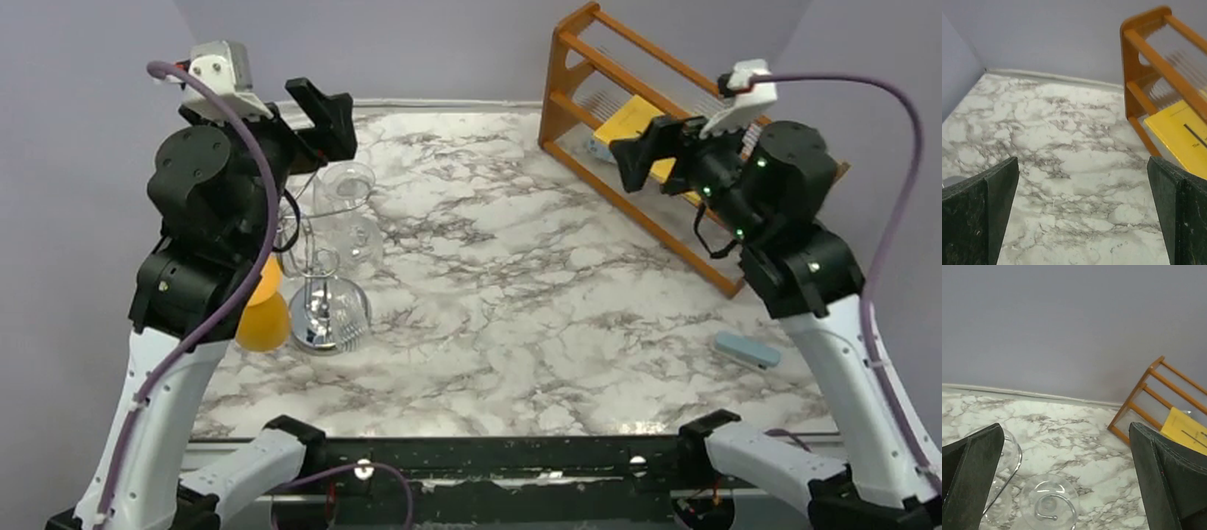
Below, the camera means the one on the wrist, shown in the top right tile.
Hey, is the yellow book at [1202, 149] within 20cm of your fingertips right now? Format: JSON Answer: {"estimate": false}
